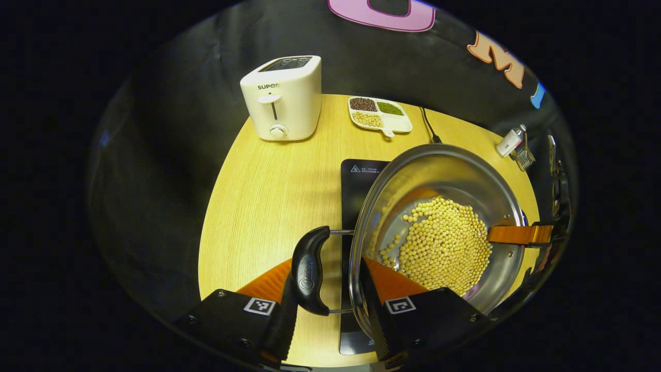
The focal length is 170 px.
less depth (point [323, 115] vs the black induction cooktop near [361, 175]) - The black induction cooktop near [361, 175]
